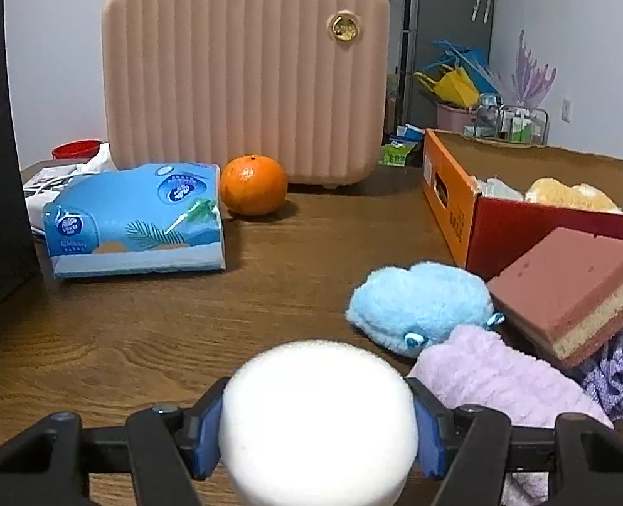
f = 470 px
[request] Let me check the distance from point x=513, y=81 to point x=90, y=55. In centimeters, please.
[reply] 243.6 centimeters.
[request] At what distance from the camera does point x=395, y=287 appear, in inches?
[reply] 10.5 inches.
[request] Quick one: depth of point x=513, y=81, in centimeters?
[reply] 229.9 centimeters.
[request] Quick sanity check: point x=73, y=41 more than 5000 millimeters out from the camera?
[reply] No.
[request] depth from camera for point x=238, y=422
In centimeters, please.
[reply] 11.3 centimeters.
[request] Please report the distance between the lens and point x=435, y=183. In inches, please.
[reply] 17.9 inches.
